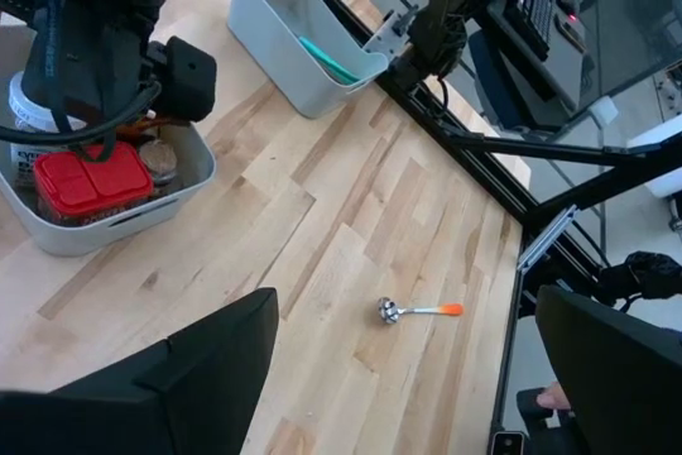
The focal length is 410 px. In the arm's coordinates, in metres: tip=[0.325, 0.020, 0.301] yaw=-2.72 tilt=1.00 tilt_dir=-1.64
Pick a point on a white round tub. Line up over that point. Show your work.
White round tub: at (27, 120)
Going straight down, the gripper lands at: (163, 400)
Gap right in the picture ≈ -0.137 m
Gap up in the picture ≈ 0.154 m
Picture right, in the arm's axes = (cos(yaw), sin(yaw)) = (cos(-2.72), sin(-2.72)) = (-0.912, -0.409)
Picture up, in the arm's axes = (-sin(yaw), cos(yaw)) = (0.409, -0.912)
Move = gap right · picture right + gap up · picture up = -0.137 · (-0.912, -0.409) + 0.154 · (0.409, -0.912) = (0.188, -0.084) m
Target = tip + move = (0.325, 0.020) + (0.188, -0.084) = (0.513, -0.064) m
Length of the move = √(0.188² + (-0.084)²) = 0.206 m
Lined up before the move (within 0.02 m)? 0.206 ≥ 0.02, so no
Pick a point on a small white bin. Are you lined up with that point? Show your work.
Small white bin: at (130, 216)
Going straight down, the gripper lands at: (163, 400)
Gap right in the picture ≈ -0.064 m
Gap up in the picture ≈ 0.126 m
Picture right, in the arm's axes = (cos(yaw), sin(yaw)) = (cos(-2.72), sin(-2.72)) = (-0.912, -0.409)
Picture up, in the arm's axes = (-sin(yaw), cos(yaw)) = (0.409, -0.912)
Move = gap right · picture right + gap up · picture up = -0.064 · (-0.912, -0.409) + 0.126 · (0.409, -0.912) = (0.110, -0.089) m
Target = tip + move = (0.325, 0.020) + (0.110, -0.089) = (0.435, -0.069) m
Length of the move = √(0.110² + (-0.089)²) = 0.141 m
Lined up (within 0.02 m)? 0.141 ≥ 0.02, so no
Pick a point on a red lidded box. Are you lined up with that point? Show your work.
Red lidded box: at (89, 183)
Going straight down, the gripper lands at: (163, 400)
Gap right in the picture ≈ -0.095 m
Gap up in the picture ≈ 0.130 m
Picture right, in the arm's axes = (cos(yaw), sin(yaw)) = (cos(-2.72), sin(-2.72)) = (-0.912, -0.409)
Picture up, in the arm's axes = (-sin(yaw), cos(yaw)) = (0.409, -0.912)
Move = gap right · picture right + gap up · picture up = -0.095 · (-0.912, -0.409) + 0.130 · (0.409, -0.912) = (0.140, -0.080) m
Target = tip + move = (0.325, 0.020) + (0.140, -0.080) = (0.465, -0.060) m
Length of the move = √(0.140² + (-0.080)²) = 0.161 m
Lined up (within 0.02 m)? 0.161 ≥ 0.02, so no
